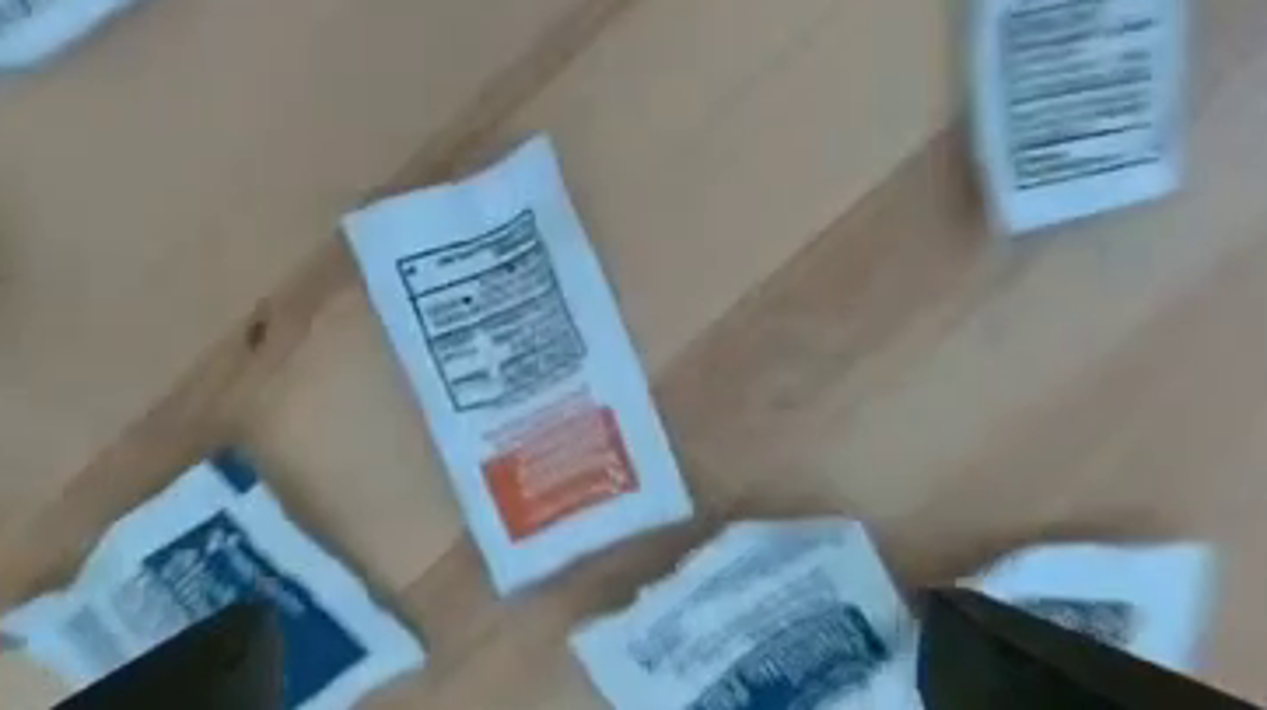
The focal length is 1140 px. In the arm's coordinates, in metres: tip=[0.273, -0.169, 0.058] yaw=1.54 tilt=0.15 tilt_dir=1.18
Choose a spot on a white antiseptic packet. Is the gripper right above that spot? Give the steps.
White antiseptic packet: at (740, 655)
Spot straight below the gripper: (502, 403)
Gap right in the picture ~ 0.038 m
Gap up in the picture ~ -0.045 m
Picture right, in the arm's axes = (cos(yaw), sin(yaw)) = (cos(1.54), sin(1.54)) = (0.031, 1.000)
Picture up, in the arm's axes = (-sin(yaw), cos(yaw)) = (-1.000, 0.031)
Move = gap right * picture right + gap up * picture up = 0.038 * (0.031, 1.000) + (-0.045) * (-1.000, 0.031) = (0.046, 0.037) m
Goal = tip + move = (0.273, -0.169) + (0.046, 0.037) = (0.319, -0.132) m
Distance to move = sqrt(0.046**2 + 0.037**2) = 0.059 m
Lined up (within 0.02 m)? 0.059 >= 0.02, so no
